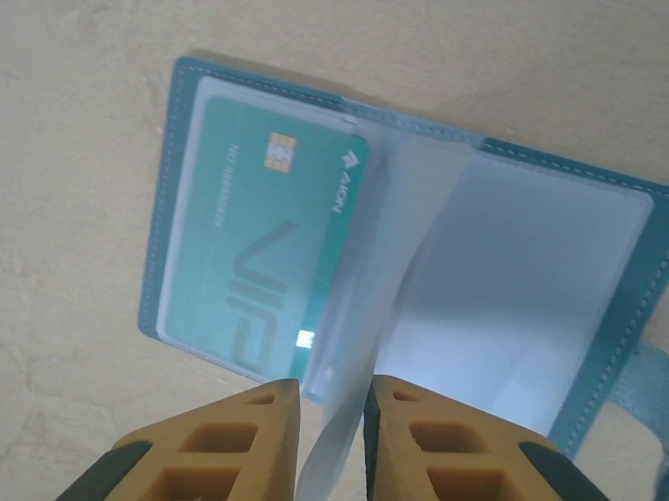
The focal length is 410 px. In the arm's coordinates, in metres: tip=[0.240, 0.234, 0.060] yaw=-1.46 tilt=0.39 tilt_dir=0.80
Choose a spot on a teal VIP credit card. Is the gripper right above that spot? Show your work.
Teal VIP credit card: at (262, 229)
Where the gripper would land: (369, 329)
Offset right in the picture ≈ -0.036 m
Offset up in the picture ≈ 0.033 m
Picture right, in the arm's axes = (cos(yaw), sin(yaw)) = (cos(-1.46), sin(-1.46)) = (0.111, -0.994)
Picture up, in the arm's axes = (-sin(yaw), cos(yaw)) = (0.994, 0.111)
Move = offset right × picture right + offset up × picture up = -0.036 × (0.111, -0.994) + 0.033 × (0.994, 0.111) = (0.029, 0.039) m
Target = tip + move = (0.240, 0.234) + (0.029, 0.039) = (0.269, 0.273) m
Distance to move = √(0.029² + 0.039²) = 0.049 m
Lined up (within 0.02 m)? 0.049 ≥ 0.02, so no
